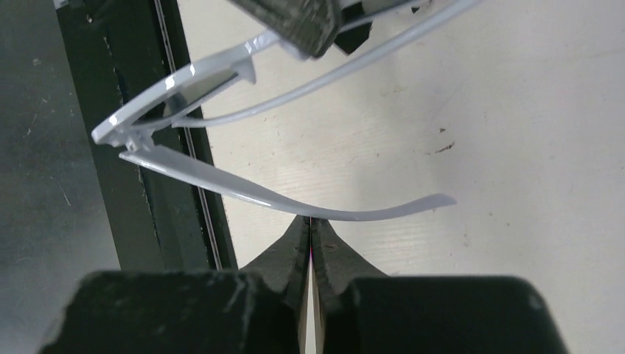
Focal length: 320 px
Operator: Between the spot at pixel (253, 160) and the spot at pixel (44, 130), which is nearer the lens? Answer in JSON.
Robot: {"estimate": "spot at pixel (253, 160)"}
Operator: For the spot at pixel (512, 27) and the spot at pixel (313, 232), how much farther from the camera is the first? Give it in cm. No need to be exact. Answer in JSON.
Robot: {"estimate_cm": 14}
Operator: Which of the spot at pixel (222, 60) and the spot at pixel (174, 26) is the camera farther from? Answer in JSON.
Robot: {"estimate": "spot at pixel (174, 26)"}
